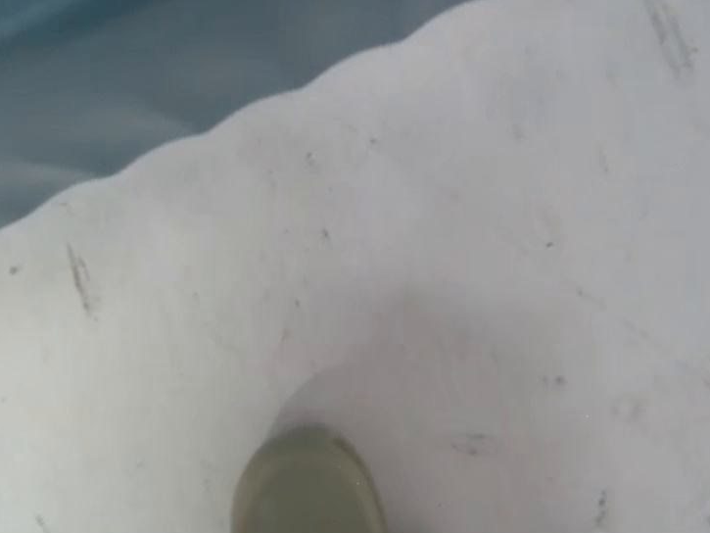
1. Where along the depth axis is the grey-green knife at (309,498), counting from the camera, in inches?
3.7
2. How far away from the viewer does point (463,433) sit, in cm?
10.2
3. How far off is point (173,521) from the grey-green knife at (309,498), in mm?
25
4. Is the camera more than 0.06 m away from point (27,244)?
yes
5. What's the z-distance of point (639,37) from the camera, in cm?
10.6
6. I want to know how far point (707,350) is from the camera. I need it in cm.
10.3
